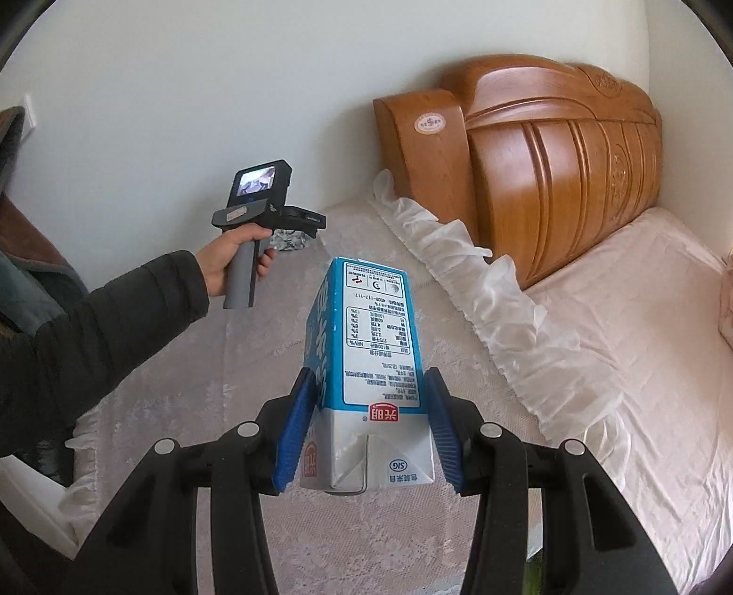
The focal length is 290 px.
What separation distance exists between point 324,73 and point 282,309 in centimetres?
40.0

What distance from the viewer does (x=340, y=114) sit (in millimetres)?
445

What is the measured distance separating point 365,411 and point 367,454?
16mm

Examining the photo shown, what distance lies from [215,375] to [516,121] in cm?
68.3

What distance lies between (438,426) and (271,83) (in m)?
0.52

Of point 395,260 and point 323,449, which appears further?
point 395,260

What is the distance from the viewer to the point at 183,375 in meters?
0.33

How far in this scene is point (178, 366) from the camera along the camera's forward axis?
0.34 metres

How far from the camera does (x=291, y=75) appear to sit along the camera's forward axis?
36.8cm

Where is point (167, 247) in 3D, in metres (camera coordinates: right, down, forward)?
(-0.391, -0.100, 0.469)

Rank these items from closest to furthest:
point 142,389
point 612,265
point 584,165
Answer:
point 142,389 < point 584,165 < point 612,265

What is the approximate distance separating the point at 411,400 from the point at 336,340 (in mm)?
38

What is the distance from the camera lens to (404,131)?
1.327 ft

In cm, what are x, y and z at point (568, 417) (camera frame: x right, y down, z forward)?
(18.3, 10.8, 20.0)

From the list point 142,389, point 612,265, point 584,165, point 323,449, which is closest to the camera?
point 323,449

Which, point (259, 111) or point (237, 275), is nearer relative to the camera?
point (237, 275)

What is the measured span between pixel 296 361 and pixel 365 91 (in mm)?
462

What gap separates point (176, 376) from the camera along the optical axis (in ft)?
1.08

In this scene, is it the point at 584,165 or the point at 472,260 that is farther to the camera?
the point at 584,165

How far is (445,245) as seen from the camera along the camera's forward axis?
38.3 centimetres

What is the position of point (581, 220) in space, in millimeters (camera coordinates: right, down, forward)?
(585, -213, 614)

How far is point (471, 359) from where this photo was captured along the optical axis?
0.28 m

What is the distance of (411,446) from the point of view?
0.320 ft
